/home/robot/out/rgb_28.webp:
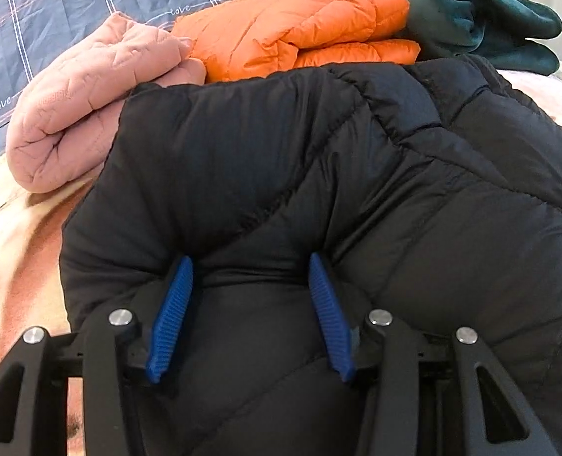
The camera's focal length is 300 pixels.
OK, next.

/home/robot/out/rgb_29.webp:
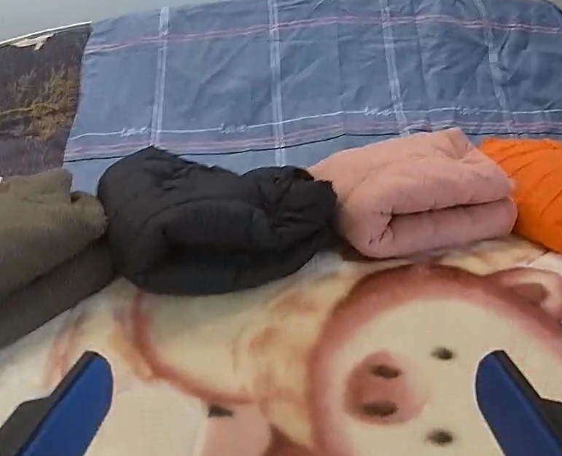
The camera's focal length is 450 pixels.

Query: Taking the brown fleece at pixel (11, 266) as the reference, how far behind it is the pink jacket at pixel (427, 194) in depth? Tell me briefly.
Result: Roughly 65 mm farther from the camera.
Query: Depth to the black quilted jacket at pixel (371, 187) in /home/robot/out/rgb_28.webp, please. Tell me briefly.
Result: 116 mm from the camera.
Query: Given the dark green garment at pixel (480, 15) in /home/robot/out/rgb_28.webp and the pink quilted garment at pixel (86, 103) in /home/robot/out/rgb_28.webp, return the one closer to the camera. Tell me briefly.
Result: Looks like the pink quilted garment.
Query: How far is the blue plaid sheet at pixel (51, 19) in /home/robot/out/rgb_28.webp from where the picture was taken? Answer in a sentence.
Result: It's about 527 mm away.
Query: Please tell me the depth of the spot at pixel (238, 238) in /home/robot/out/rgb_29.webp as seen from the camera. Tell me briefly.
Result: Maybe 430 mm.
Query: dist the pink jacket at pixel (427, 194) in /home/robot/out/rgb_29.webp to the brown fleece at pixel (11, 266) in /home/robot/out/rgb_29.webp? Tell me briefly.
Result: Just about 448 mm.
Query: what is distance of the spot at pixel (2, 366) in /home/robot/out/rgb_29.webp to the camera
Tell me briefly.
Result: Maybe 384 mm.
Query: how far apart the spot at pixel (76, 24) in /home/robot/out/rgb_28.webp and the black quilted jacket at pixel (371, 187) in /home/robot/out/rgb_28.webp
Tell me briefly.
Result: ~940 mm
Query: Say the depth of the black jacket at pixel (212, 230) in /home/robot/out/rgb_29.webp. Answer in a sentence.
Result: I'd say 419 mm.
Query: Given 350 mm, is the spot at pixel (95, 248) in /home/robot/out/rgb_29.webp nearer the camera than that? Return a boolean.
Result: False
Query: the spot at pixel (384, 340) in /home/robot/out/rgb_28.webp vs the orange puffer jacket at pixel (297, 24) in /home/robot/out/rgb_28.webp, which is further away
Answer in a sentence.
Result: The orange puffer jacket at pixel (297, 24) in /home/robot/out/rgb_28.webp lies farther out.
